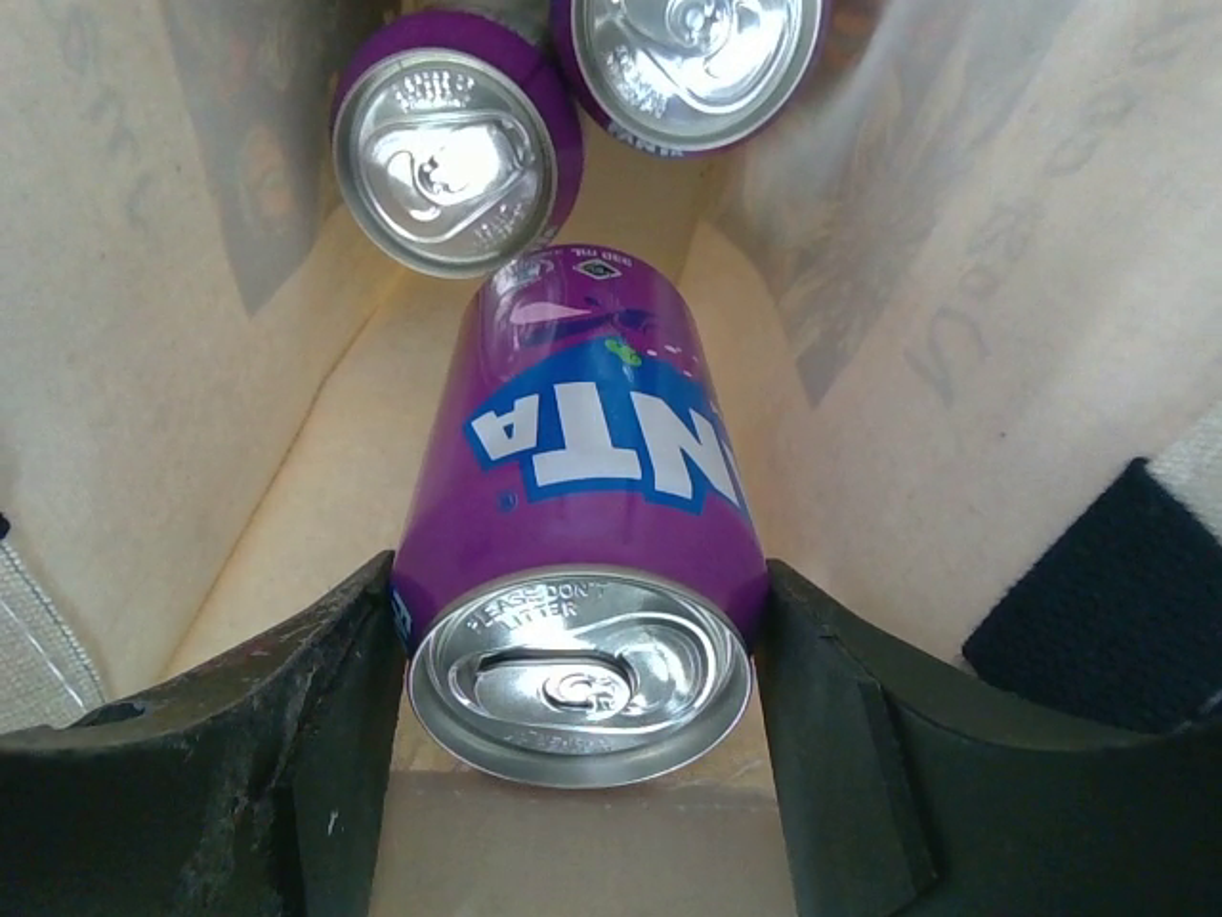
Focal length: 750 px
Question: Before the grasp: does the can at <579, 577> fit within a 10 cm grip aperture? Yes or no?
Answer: Yes

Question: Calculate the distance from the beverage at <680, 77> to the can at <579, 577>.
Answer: 12.4 cm

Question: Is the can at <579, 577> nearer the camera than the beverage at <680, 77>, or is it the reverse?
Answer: The can

